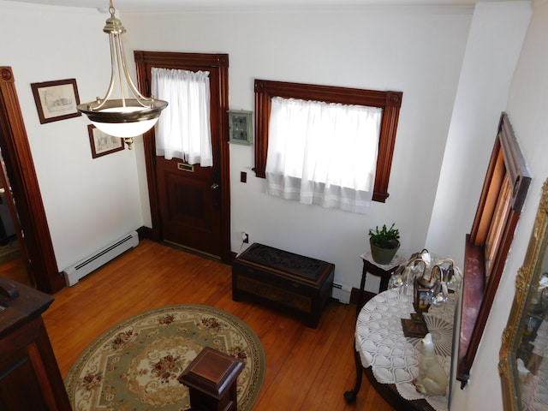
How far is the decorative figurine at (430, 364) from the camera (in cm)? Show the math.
Edges: (431, 333), (423, 394)
Actual size ≈ 30.4 cm
Apparent size = √((431 − 423)² + (394 − 333)²) = 62 px
Focal length ≈ 380 px
Distance = focal length × actual size ÷ apparent size = 380 × 30.4 ÷ 62 = 186.3 cm
